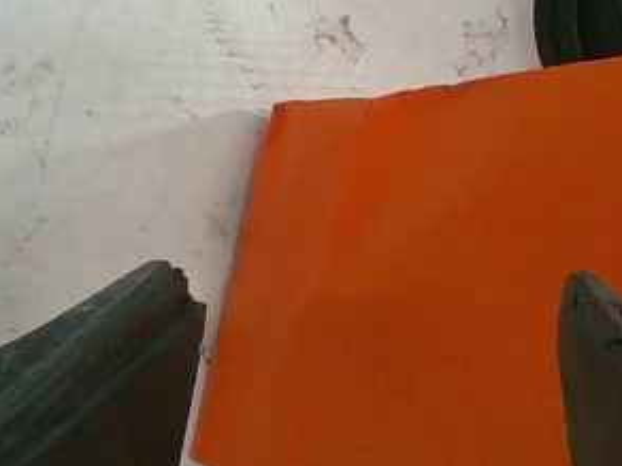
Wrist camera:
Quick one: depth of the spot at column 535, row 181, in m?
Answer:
around 0.192 m
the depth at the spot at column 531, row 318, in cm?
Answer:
around 18.6 cm
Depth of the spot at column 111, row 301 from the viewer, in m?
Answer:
around 0.125 m
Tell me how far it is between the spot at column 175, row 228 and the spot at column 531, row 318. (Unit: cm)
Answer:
around 12.8 cm
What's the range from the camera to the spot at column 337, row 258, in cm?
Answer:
around 24.3 cm
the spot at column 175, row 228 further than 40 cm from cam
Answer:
nope
